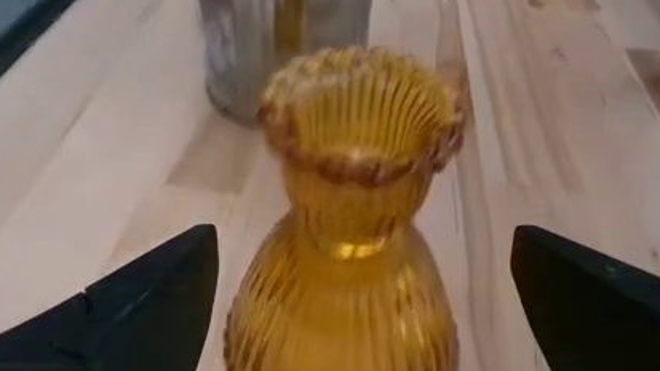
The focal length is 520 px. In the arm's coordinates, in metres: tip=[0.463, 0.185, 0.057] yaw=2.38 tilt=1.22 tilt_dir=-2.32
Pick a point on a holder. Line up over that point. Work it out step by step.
Holder: pixel (349, 269)
Going straight down, the gripper lands at: (376, 242)
Error right in the image ~ -0.006 m
Error up in the image ~ -0.001 m
Image right, in the arm's axes = (cos(yaw), sin(yaw)) = (cos(2.38), sin(2.38)) = (-0.724, 0.690)
Image up, in the arm's axes = (-sin(yaw), cos(yaw)) = (-0.690, -0.724)
Move = error right * image right + error up * image up = -0.006 * (-0.724, 0.690) + (-0.001) * (-0.690, -0.724) = (0.005, -0.003) m
Goal = tip + move = (0.463, 0.185) + (0.005, -0.003) = (0.468, 0.182) m
Length of the move = sqrt(0.005**2 + (-0.003)**2) = 0.006 m
Lined up to begin with (within 0.02 m)? 0.006 < 0.02, so yes
